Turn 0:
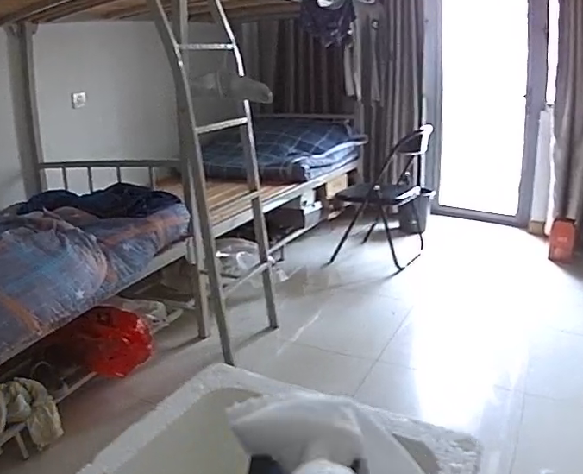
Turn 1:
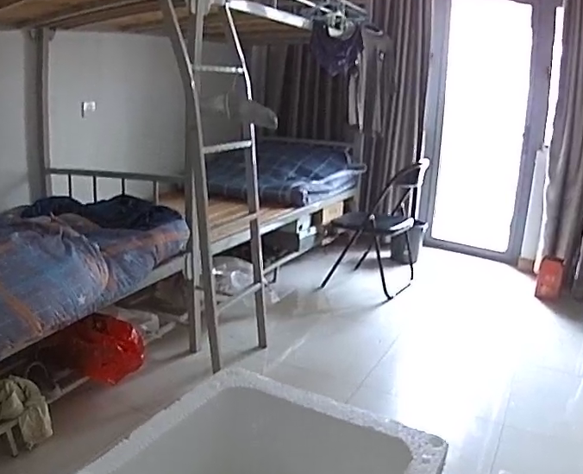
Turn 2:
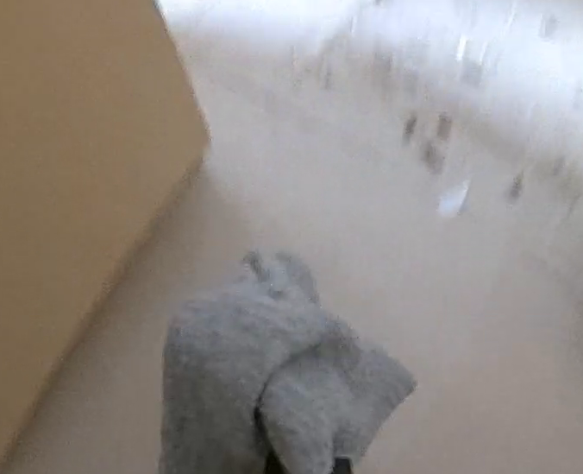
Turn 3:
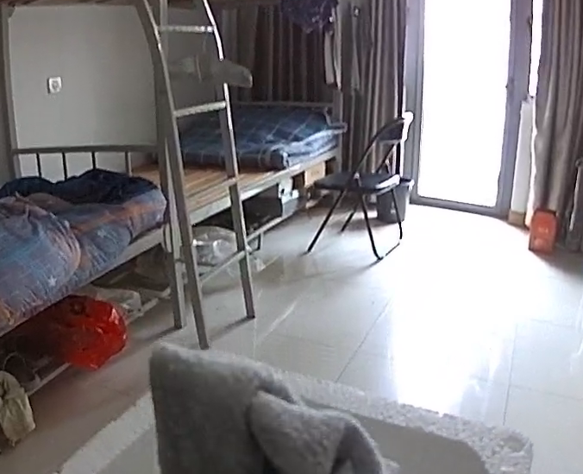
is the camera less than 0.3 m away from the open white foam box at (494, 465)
Yes
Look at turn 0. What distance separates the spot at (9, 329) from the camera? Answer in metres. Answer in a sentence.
From the lens, the spot at (9, 329) is about 1.13 m away.
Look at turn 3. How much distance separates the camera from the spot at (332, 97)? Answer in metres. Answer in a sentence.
As far as I can tell, the spot at (332, 97) is 3.52 m from the camera.
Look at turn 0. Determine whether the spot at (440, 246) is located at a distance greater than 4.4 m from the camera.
No
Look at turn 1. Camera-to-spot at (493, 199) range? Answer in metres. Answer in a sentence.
The depth of the spot at (493, 199) is 3.70 m.
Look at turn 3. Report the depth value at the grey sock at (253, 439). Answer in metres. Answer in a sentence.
As far as I can tell, the grey sock at (253, 439) is 0.12 m from the camera.
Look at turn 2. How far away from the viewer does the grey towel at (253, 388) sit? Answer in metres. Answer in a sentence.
The camera is separated from the grey towel at (253, 388) by 0.10 m.
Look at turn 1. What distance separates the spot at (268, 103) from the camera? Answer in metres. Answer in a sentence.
Looking through the camera, the spot at (268, 103) is about 4.11 m away.
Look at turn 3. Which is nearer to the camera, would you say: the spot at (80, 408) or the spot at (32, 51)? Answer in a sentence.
From the camera's viewpoint, the closer of the spot at (80, 408) and the spot at (32, 51) is the spot at (80, 408).
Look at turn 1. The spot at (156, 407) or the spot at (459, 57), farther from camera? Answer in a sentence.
Of the spot at (156, 407) and the spot at (459, 57), the one sitting further away is the spot at (459, 57).
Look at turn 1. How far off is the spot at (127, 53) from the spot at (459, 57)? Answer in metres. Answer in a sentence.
The spot at (459, 57) and the spot at (127, 53) are 2.27 m apart.
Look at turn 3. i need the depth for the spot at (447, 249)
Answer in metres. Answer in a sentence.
Along the camera's viewing axis, the spot at (447, 249) is 3.04 m out.
